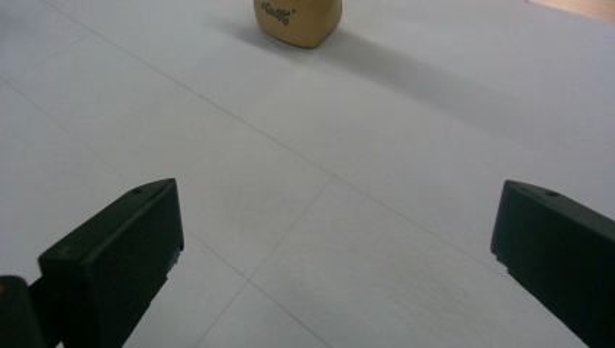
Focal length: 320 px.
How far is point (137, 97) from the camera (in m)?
0.277
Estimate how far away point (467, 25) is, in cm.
31.6
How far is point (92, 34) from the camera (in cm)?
32.7
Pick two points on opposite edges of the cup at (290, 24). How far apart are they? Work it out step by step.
Physical span ≈ 7.7 cm
Opposite edges: (258, 24), (338, 24)
Span in pixels = 338 − 258 = 80 px
